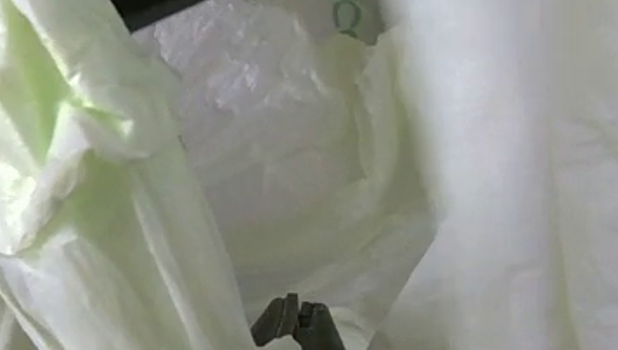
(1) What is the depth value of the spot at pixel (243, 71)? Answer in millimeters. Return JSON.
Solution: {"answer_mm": 212}
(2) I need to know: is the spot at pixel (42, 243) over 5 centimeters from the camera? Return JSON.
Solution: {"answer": true}
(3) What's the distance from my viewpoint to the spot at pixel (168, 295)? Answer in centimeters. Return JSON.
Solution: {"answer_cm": 7.6}
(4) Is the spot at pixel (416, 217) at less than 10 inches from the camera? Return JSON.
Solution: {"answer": true}
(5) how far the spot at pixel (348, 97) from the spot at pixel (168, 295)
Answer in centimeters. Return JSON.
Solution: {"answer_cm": 13.7}
